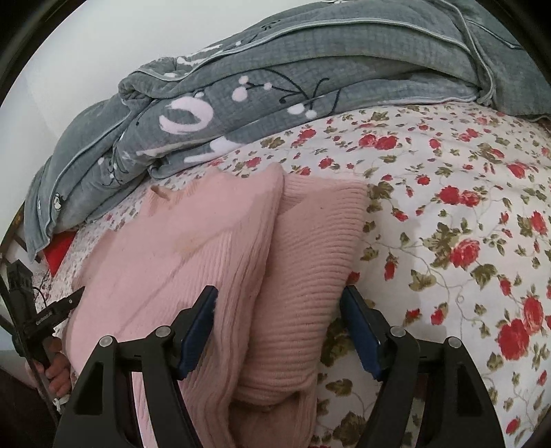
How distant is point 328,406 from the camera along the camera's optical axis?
0.234ft

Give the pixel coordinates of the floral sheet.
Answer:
(465,207)

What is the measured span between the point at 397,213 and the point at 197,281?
135mm

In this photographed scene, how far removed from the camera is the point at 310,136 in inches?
9.05

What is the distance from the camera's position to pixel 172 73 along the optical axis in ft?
0.90

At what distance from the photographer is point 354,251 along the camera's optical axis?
105 millimetres

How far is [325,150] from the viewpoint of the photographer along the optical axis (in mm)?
204

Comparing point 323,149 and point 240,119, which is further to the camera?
point 240,119

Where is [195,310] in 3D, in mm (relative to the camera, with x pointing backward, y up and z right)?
(-89, -35, -39)

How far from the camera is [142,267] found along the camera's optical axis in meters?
0.17

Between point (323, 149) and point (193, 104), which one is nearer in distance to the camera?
point (323, 149)

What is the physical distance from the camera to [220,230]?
159 millimetres

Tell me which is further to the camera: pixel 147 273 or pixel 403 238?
pixel 147 273

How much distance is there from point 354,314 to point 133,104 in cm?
49.2

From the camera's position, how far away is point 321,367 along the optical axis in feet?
0.28

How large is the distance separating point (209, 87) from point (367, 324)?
13.14 inches

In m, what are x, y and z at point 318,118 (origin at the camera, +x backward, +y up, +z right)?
(-0.245, 0.151, 0.050)

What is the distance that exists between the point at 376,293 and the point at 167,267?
147mm
